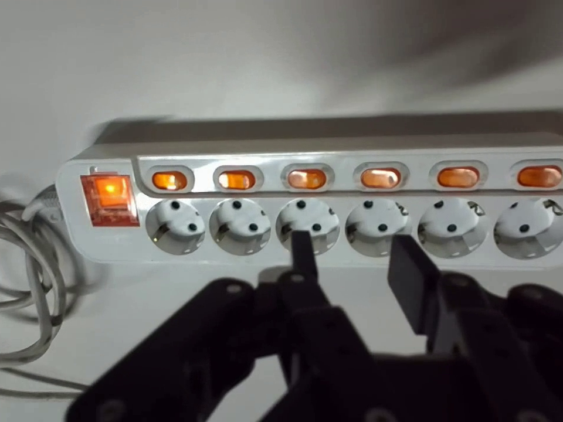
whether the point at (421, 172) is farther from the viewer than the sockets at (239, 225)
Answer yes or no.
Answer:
no
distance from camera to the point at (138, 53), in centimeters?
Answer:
26.8 cm
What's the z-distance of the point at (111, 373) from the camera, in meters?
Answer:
0.087 m
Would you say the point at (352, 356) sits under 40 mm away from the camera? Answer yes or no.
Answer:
no
